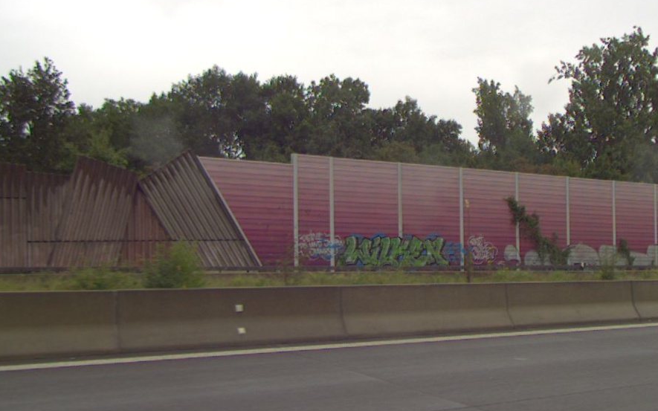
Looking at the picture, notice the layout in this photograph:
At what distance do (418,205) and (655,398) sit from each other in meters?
31.8

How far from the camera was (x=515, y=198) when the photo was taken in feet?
137

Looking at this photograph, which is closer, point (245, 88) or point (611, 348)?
point (611, 348)

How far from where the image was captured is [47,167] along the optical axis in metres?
36.2

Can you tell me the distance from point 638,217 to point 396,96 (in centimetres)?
3271

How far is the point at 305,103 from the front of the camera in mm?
71988

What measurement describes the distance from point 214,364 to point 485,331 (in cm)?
509

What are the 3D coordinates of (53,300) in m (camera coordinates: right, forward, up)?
(-3.55, 9.41, -1.18)

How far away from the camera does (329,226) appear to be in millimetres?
36097

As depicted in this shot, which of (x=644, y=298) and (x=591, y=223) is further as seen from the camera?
(x=591, y=223)

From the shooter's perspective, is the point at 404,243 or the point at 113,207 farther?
the point at 404,243

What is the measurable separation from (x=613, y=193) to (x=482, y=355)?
39702mm

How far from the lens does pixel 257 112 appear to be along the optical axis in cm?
7057

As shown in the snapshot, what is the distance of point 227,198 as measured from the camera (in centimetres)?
3353

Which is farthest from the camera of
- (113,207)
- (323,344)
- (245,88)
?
(245,88)

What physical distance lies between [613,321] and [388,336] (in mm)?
5041

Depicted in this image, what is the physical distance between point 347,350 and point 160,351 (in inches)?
95.9

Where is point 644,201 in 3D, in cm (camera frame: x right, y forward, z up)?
(2046, 4730, 21)

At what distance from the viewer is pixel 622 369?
28.3ft

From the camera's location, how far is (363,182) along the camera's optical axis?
3714cm

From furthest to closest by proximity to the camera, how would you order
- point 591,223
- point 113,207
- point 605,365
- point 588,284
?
1. point 591,223
2. point 113,207
3. point 588,284
4. point 605,365

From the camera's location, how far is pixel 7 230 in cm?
2911

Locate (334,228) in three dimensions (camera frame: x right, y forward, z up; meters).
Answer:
(0.24, 36.26, -1.11)
